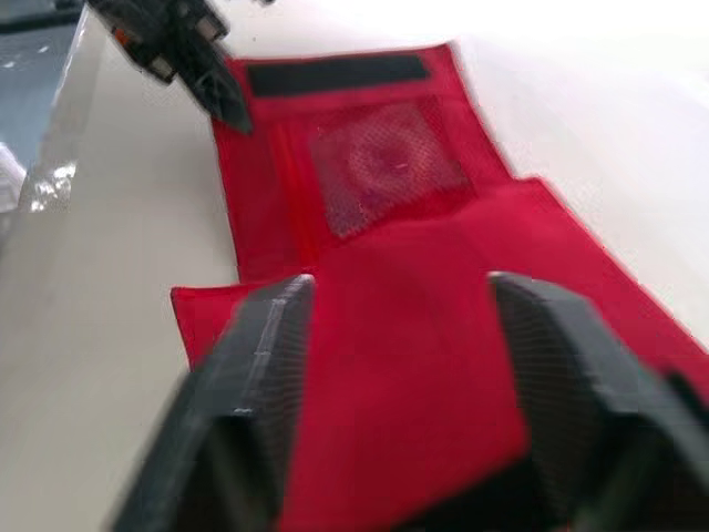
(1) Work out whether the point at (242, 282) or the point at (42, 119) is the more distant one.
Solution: The point at (42, 119)
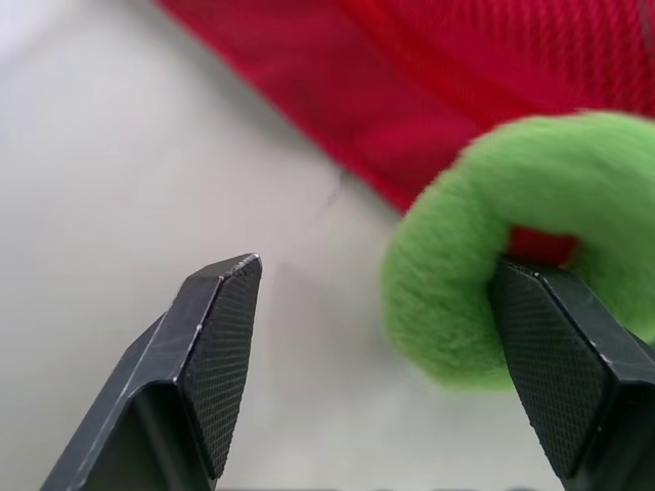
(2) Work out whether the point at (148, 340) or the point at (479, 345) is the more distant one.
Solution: The point at (479, 345)
